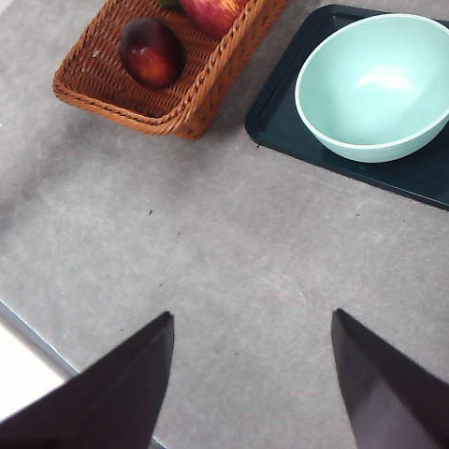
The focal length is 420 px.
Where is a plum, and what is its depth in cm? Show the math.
Pixel: (152, 51)
Opposite edges: (129, 74), (172, 31)
Apparent size = sqrt((172 - 129)^2 + (74 - 31)^2) = 61 px
Actual size: about 6.2 cm
Distance from the camera = focal length * actual size / apparent size = 420 * 6.2 / 61 = 42.7 cm
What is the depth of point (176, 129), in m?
0.36
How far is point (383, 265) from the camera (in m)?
0.31
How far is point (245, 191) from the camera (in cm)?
38.0
